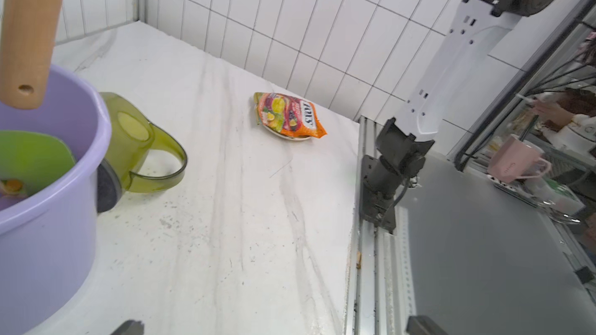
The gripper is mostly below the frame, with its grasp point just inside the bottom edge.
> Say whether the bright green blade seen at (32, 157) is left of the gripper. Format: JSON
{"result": true}
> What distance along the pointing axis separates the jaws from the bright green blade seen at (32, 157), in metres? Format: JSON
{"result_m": 0.126}
